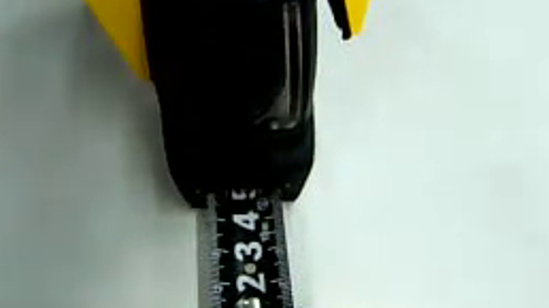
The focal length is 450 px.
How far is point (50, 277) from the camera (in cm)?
13.6
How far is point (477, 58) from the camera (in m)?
0.196
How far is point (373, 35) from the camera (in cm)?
20.6
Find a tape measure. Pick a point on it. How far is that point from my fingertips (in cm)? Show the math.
Where the fingertips would meet: pixel (269, 297), depth ~ 12.5 cm
Tape measure: pixel (247, 294), depth ~ 12.0 cm
Forward = object depth - fingertip depth = 12.0 - 12.5 = -0.5 cm
Right of the fingertips ~ -0.6 cm
Down from the fingertips ~ -0.4 cm
Straight-line distance = sqrt(forward**2 + right**2 + down**2) = sqrt((-0.5)**2 + (-0.6)**2 + (-0.4)**2) = 0.9 cm
